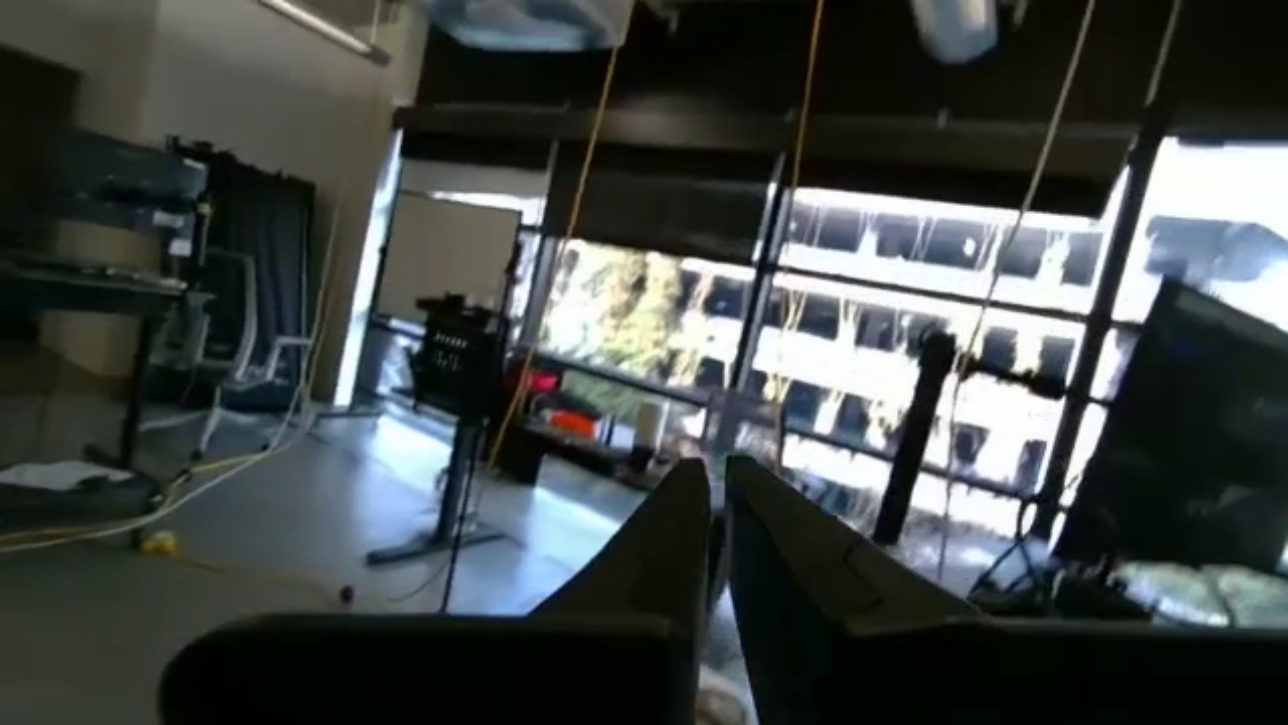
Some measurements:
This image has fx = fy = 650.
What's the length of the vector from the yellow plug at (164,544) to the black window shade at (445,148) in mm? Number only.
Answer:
2722
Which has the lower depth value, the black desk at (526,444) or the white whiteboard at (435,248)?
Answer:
black desk
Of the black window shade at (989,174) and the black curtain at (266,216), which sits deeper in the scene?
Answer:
black curtain
